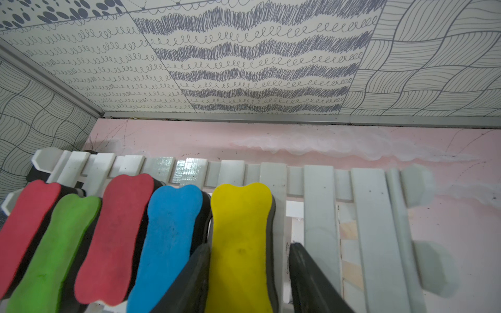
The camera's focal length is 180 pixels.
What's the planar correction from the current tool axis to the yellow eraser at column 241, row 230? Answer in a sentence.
The move is 0.4 cm left and 1.1 cm up.
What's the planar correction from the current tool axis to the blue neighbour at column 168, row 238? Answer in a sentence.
The move is 4.7 cm left and 0.0 cm up.
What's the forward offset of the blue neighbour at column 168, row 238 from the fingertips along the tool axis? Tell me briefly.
About 0.8 cm along the axis.
